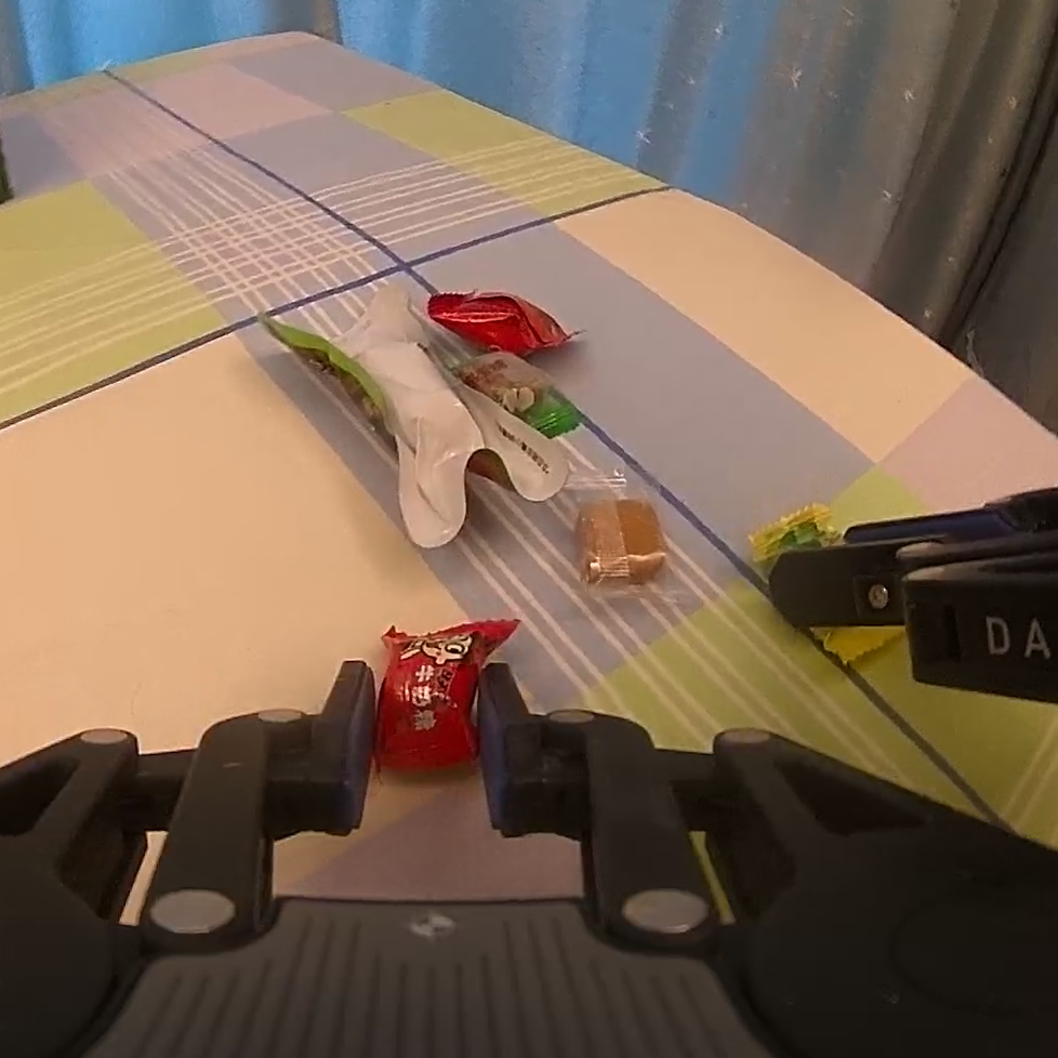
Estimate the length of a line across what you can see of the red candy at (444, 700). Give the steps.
Actual size ≈ 3.0 cm
Endpoints: (438, 772), (451, 627)
Size in pixels = √((451 − 438)² + (772 − 627)²) = 146 px
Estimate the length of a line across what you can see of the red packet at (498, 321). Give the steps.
Actual size ≈ 5.2 cm
Endpoints: (425, 306), (572, 337)
Size in pixels = √((572 − 425)² + (337 − 306)²) = 150 px
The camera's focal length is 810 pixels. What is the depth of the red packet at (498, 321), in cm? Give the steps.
Depth = focal length × actual size / size in pixels = 810 × 5.2 / 150 = 28.1 cm
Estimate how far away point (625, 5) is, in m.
0.71
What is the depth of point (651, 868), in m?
0.07
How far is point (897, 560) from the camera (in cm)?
14.8
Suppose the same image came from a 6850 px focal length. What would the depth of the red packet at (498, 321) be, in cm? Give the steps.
Depth = focal length × actual size / size in pixels = 6850 × 5.2 / 150 = 237.5 cm
